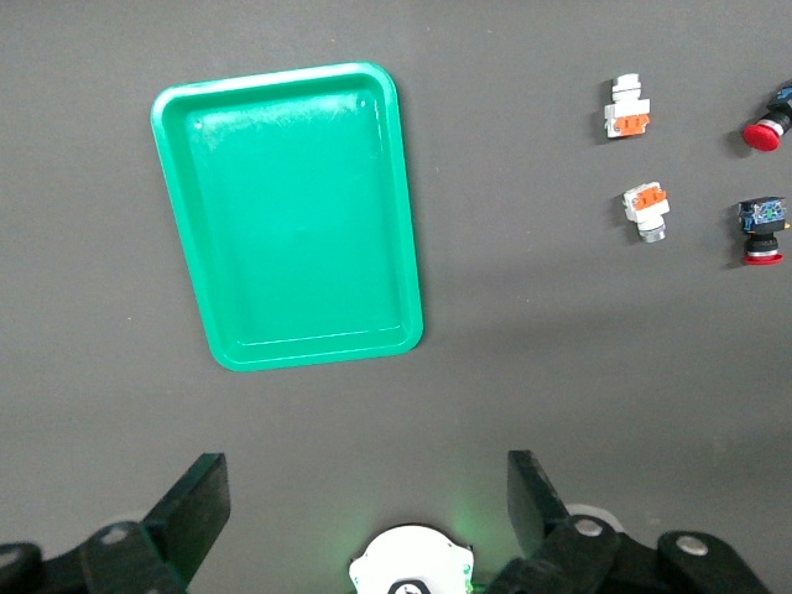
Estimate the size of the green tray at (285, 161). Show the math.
Physical span ≈ 32.8 cm
Edges: (269, 75), (307, 363)
Span in the image = √((307 − 269)² + (363 − 75)²) = 290 px
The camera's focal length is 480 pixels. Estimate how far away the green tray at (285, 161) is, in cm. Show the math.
Depth = focal length × physical span / span in the image = 480 × 32.8 / 290 = 54.3 cm
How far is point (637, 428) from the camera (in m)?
0.66
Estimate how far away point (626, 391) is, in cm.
64.2
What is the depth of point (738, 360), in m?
0.63
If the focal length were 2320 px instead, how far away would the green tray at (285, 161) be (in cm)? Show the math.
Depth = focal length × physical span / span in the image = 2320 × 32.8 / 290 = 262.4 cm
